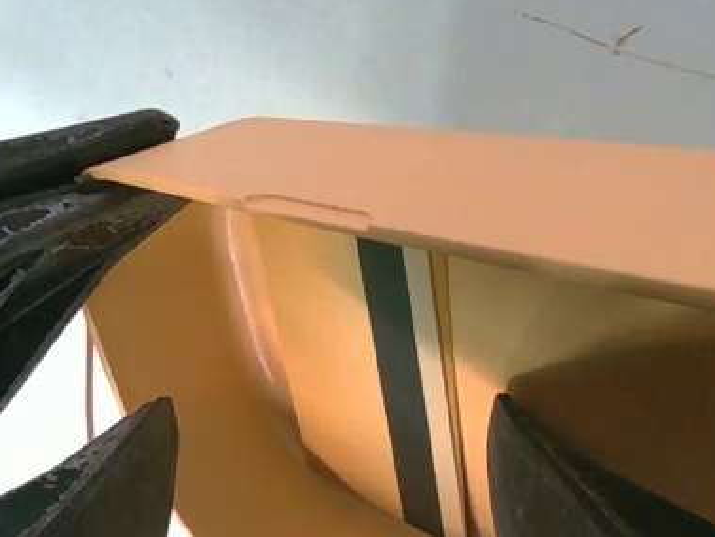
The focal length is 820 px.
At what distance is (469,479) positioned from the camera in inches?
6.77

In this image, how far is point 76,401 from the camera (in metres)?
0.354

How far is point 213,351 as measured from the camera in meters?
0.206

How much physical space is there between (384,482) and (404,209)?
4.19 inches

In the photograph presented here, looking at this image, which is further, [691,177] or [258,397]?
[258,397]

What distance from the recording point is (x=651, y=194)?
94mm

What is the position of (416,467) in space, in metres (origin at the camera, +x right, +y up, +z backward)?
(0.013, -0.045, -0.181)

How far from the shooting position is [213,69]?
28.2 centimetres

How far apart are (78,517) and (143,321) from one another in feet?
0.364

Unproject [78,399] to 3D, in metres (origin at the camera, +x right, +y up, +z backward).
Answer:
(-0.123, -0.058, -0.354)

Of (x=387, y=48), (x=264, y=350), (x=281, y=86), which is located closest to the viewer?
(x=264, y=350)

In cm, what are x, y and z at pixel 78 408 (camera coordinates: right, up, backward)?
(-12.3, -6.2, -35.5)

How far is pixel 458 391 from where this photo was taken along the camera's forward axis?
0.516 ft

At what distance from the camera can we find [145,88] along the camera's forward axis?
0.304 m

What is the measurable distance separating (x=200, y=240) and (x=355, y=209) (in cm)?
10.2

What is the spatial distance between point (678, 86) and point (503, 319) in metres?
0.091

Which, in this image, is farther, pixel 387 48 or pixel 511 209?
pixel 387 48

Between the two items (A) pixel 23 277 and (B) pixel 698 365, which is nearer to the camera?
(B) pixel 698 365

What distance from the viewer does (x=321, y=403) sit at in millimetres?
197

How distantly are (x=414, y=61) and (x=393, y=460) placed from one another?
11.3 centimetres

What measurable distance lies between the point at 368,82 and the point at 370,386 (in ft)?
0.339

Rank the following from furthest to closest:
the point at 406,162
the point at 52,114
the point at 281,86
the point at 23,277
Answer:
the point at 52,114
the point at 281,86
the point at 23,277
the point at 406,162

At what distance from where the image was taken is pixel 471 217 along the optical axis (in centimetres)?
9.7
